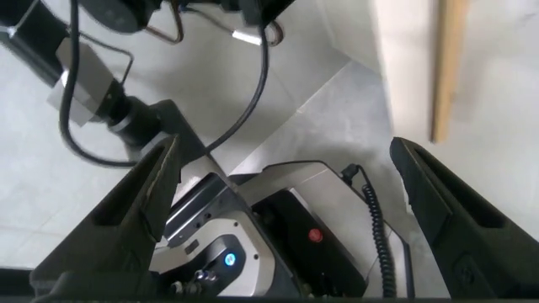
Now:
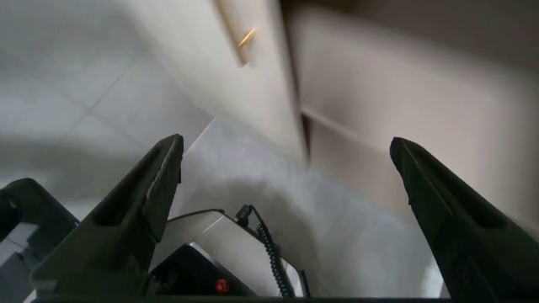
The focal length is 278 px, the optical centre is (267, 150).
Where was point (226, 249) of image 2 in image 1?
[325, 201]
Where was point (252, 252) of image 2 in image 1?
[352, 211]
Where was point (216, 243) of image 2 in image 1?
[316, 194]
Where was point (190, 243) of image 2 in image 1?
[290, 189]
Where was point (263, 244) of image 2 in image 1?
[366, 204]
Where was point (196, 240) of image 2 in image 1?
[296, 187]
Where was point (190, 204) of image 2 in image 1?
[294, 155]
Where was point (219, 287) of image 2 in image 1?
[312, 237]
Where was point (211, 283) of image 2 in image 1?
[305, 231]
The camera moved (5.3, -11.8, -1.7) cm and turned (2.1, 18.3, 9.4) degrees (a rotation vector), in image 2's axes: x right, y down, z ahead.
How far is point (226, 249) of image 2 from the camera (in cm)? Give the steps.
Match in image 1: (325, 201)
Lens distortion: small
Without the rotation = (325, 201) rotated by (-2.1, -18.3, -9.4) degrees = (244, 208)
Disparity in y = 208 - 249 = -41 px
Pixels from centre = 208 - 150 = 58 px
Depth = (focal length * move down - pixels from centre * move ahead) / disparity = (278 * (-11.8) - 58 * (-1.7)) / (-41) = (-3280.4 - (-98.6)) / (-41) = -3181.8 / (-41) = 77.6 cm
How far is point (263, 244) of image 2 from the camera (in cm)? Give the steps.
Match in image 1: (366, 204)
Lens distortion: small
Without the rotation = (366, 204) rotated by (-2.1, -18.3, -9.4) degrees = (282, 202)
Disparity in y = 202 - 244 = -42 px
Pixels from centre = 202 - 150 = 52 px
Depth = (focal length * move down - pixels from centre * move ahead) / disparity = (278 * (-11.8) - 52 * (-1.7)) / (-42) = (-3280.4 - (-88.4)) / (-42) = -3192 / (-42) = 76.0 cm
